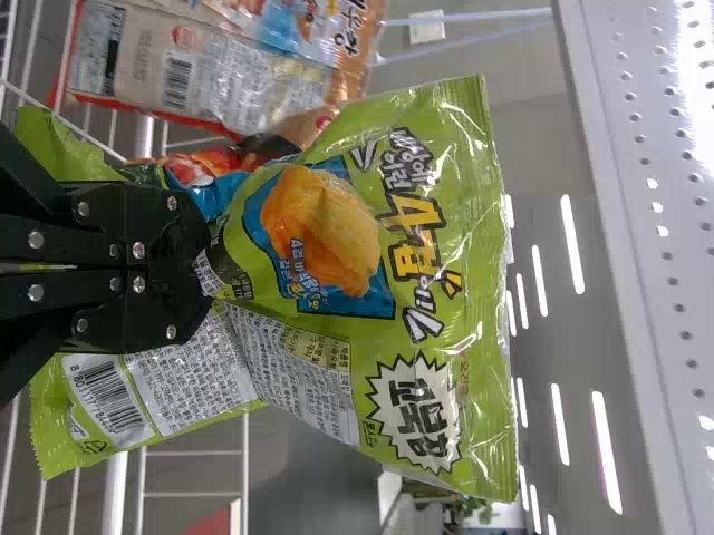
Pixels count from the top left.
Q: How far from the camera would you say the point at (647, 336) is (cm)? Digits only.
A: 25.3
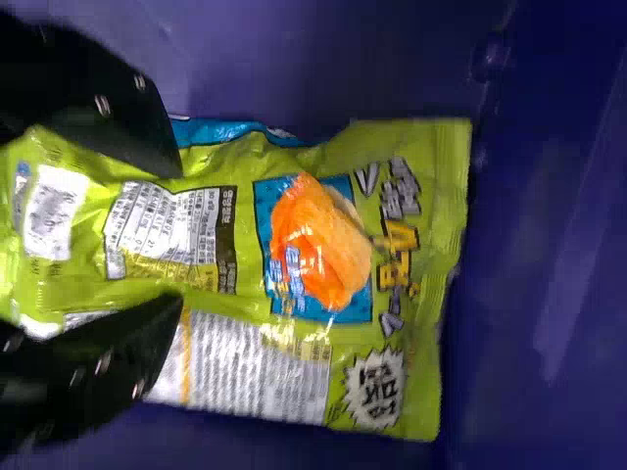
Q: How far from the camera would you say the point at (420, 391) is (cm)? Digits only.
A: 16.9
